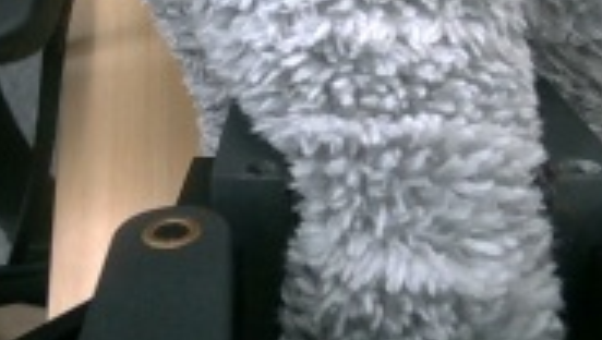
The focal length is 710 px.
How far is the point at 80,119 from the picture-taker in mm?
351

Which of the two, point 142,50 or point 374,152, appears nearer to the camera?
point 374,152

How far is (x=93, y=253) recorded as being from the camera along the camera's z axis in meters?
0.33

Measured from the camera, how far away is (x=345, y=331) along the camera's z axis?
0.08m

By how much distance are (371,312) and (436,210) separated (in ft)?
0.04

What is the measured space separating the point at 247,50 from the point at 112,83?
29.0cm

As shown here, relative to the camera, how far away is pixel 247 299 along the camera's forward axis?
0.273 ft

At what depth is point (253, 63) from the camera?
0.261ft

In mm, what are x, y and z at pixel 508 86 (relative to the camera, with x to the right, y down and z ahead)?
(23, -9, 79)

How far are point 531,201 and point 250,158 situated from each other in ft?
0.10

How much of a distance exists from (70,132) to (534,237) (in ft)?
1.00

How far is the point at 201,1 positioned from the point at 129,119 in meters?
0.27

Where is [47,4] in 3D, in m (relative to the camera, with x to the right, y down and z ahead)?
(-0.090, -0.059, 0.251)

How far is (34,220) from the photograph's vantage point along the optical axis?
1.258ft

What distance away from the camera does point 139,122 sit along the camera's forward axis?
1.126 feet

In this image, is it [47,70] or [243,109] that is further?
[47,70]

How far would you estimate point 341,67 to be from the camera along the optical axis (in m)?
0.08

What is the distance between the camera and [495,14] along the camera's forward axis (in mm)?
78

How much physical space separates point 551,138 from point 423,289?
2.5 cm

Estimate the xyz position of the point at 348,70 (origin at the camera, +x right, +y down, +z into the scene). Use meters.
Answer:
(0.005, -0.011, 0.076)

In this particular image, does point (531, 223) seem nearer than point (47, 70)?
Yes
